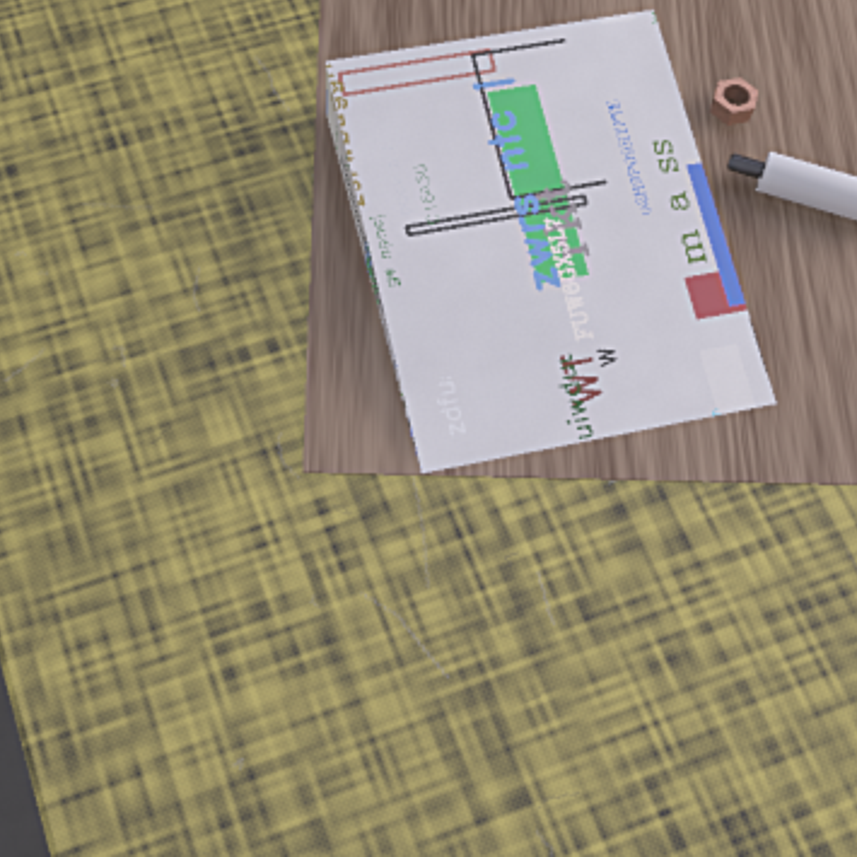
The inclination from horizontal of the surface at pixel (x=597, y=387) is 10°.
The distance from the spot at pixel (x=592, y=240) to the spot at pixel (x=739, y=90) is 8.2 centimetres.
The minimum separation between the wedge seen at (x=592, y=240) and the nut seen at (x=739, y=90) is 1.6 centimetres.
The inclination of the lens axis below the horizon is 64°.
